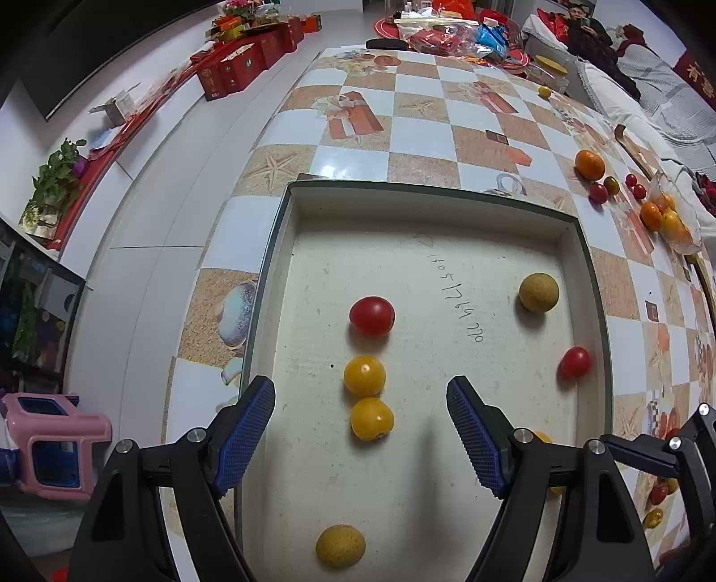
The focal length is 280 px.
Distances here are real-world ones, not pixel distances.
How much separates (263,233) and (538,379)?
21.1cm

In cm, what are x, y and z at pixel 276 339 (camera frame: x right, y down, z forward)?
(-5.0, 2.0, 15.8)

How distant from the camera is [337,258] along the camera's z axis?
175 mm

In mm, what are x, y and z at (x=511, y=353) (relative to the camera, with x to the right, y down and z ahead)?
(93, 30, 151)

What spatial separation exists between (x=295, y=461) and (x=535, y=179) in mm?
301

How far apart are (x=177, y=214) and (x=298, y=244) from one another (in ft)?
3.54

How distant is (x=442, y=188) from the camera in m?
0.15

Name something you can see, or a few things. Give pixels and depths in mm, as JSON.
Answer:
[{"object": "checkered table", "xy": [421, 126], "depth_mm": 232}, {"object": "tray", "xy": [425, 197], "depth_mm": 163}, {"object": "red tomato", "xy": [372, 316], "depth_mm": 142}, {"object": "yellow tomato", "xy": [364, 375], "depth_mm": 133}]

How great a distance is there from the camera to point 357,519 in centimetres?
12.1

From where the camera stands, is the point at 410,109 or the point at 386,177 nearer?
the point at 386,177

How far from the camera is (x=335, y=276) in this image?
171 mm

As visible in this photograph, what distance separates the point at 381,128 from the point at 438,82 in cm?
16.3

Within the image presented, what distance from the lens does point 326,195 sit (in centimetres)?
16.8

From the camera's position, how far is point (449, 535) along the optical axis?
115 mm

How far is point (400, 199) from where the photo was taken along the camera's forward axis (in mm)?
166

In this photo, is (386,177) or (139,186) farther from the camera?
(139,186)

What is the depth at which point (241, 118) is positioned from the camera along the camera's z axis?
1.13 metres

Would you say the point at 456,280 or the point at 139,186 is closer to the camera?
the point at 456,280
